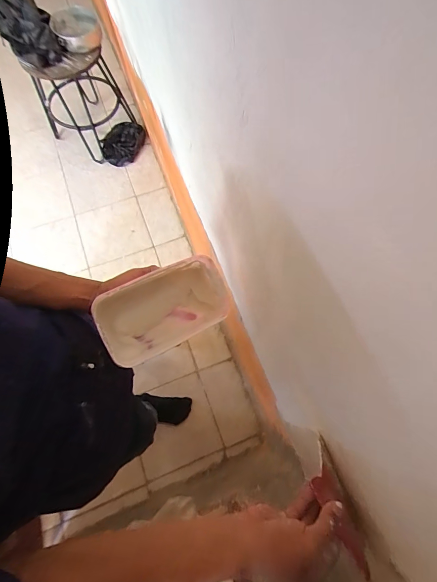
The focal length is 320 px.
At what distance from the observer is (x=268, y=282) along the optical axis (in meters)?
0.424

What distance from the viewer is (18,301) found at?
18.67 inches

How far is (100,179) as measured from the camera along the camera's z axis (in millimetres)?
1763

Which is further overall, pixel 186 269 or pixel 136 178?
pixel 136 178

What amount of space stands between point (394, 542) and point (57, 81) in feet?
5.715

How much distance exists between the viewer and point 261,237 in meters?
0.387

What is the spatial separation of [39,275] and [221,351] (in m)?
1.006

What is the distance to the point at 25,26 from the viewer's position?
3.991 ft

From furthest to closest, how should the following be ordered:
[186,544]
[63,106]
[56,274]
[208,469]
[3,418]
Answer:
[63,106] > [208,469] > [56,274] > [3,418] > [186,544]

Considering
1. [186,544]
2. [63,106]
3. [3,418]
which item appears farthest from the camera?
[63,106]

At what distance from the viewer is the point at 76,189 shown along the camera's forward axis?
178.8cm

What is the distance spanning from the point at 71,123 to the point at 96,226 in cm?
49.7

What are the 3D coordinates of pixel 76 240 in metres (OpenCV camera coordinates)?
(-0.662, -0.241, 1.558)

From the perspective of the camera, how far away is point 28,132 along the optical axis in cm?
186.1

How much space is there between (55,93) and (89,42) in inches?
11.68

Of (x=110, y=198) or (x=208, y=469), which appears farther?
(x=110, y=198)

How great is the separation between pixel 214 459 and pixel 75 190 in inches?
59.24

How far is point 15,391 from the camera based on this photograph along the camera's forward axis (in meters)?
0.453

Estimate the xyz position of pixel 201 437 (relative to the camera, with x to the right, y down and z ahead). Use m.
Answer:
(-0.065, 0.577, 1.310)

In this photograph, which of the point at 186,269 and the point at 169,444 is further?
the point at 169,444

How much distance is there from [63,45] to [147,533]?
64.35 inches

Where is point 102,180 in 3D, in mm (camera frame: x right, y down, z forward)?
(-617, -597, 1762)

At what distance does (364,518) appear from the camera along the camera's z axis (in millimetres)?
375
